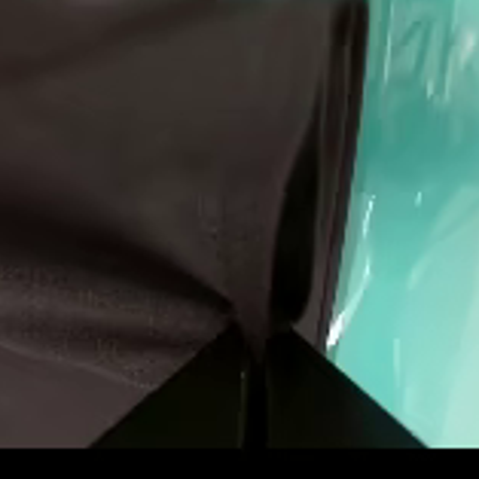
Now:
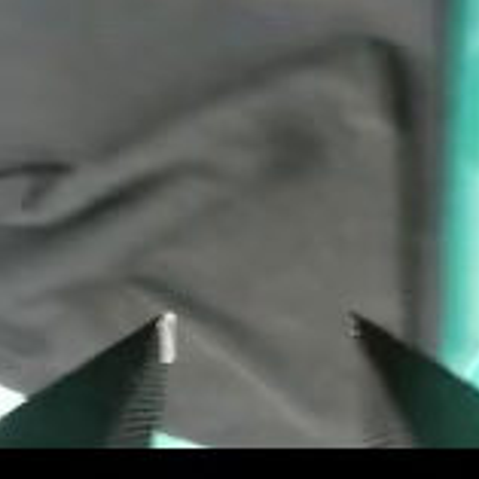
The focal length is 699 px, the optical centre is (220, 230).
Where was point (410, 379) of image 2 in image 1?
on the gripper
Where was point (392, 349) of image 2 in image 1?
on the gripper
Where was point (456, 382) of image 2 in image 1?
on the gripper
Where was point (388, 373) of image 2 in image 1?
on the gripper
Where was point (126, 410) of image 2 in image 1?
on the gripper
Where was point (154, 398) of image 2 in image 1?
on the gripper
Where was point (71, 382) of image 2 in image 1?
on the gripper
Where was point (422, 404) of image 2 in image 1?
on the gripper
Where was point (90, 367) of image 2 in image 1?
on the gripper
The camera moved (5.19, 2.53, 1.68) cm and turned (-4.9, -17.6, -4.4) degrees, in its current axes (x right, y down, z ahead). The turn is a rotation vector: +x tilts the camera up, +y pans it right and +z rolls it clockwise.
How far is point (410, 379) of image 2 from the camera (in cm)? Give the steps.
Same point in image 1: it moves with the camera, so can't triangulate
Depth by eye ≈ 13.2 cm
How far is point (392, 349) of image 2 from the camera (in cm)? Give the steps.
Same point in image 1: it moves with the camera, so can't triangulate
Depth by eye ≈ 14.7 cm
